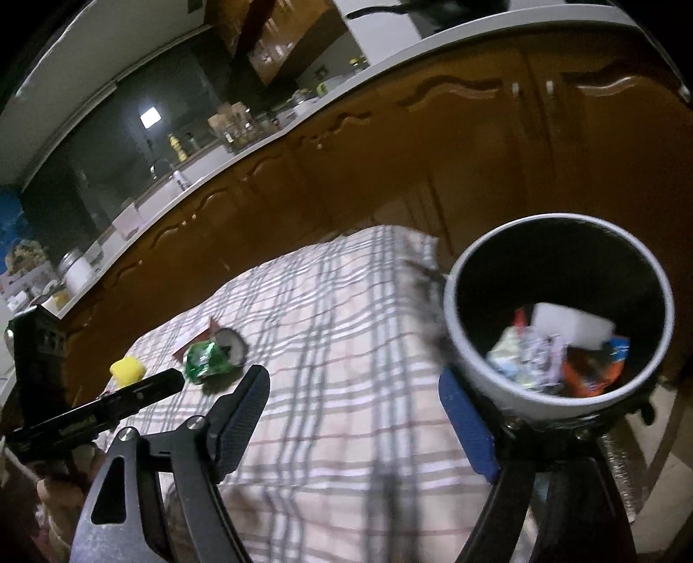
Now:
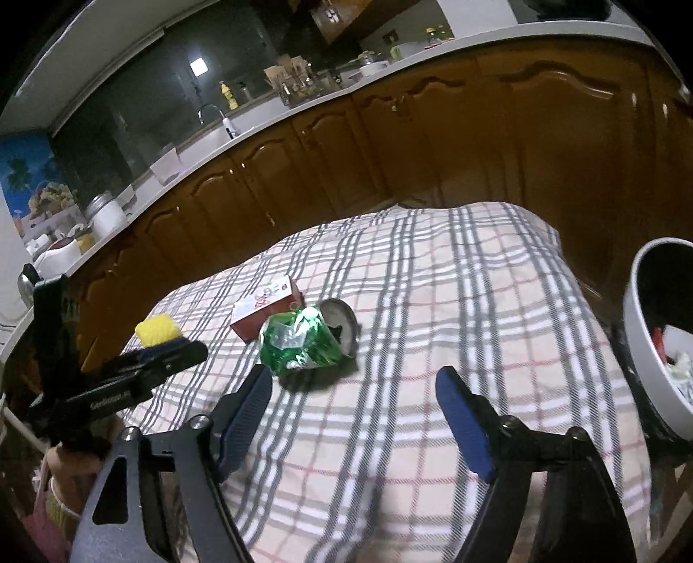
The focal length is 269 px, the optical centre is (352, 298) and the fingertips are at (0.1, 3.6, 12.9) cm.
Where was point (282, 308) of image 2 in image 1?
[203, 338]
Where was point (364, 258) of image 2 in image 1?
[262, 294]
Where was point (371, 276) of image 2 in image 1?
[263, 307]
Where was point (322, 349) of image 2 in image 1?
[217, 362]
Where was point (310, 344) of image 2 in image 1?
[209, 359]
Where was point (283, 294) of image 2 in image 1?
[203, 329]
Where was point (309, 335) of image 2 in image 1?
[209, 354]
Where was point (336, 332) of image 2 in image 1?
[226, 350]
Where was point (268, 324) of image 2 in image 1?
[190, 350]
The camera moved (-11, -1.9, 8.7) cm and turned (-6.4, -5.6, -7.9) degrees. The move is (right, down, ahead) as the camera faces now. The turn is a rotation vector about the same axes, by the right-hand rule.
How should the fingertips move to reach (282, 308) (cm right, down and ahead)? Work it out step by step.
Match in image 1: (203, 338)
Lens distortion: too large to triangulate
Depth ≈ 28.5 cm
Right of the camera ≈ -7.6 cm
Down from the camera ≈ 1.0 cm
Offset = (right, down, depth) − fingertips = (-7.6, 1.0, 28.5) − (0.1, 3.6, 12.9) = (-7.7, -2.6, 15.6) cm
Between the fingers? no
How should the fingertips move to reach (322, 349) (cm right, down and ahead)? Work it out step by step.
Match in image 1: (217, 362)
Lens distortion: too large to triangulate
Depth ≈ 20.0 cm
Right of the camera = (x − centre x) × depth / focal length = (322 − 352) × 20.0 / 269 = -2.2 cm
Down from the camera = (y − centre y) × depth / focal length = (349 − 298) × 20.0 / 269 = 3.8 cm
Offset = (right, down, depth) − fingertips = (-2.2, 3.8, 20.0) − (0.1, 3.6, 12.9) = (-2.3, 0.2, 7.1) cm
Between the fingers? no
